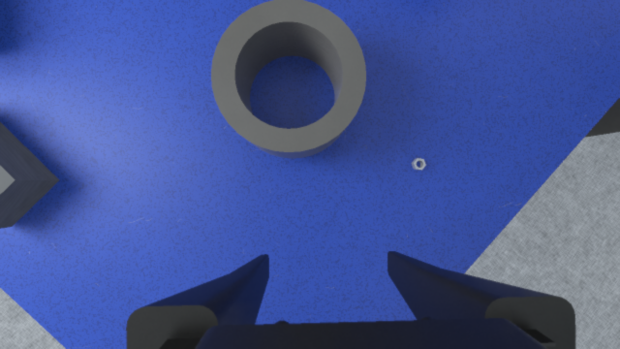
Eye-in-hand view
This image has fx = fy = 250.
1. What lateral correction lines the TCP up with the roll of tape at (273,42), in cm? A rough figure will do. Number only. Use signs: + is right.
-4
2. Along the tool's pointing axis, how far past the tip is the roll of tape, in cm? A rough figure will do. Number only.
6
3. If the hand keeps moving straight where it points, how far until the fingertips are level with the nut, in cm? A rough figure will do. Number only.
8
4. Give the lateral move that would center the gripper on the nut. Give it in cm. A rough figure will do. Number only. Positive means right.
+9
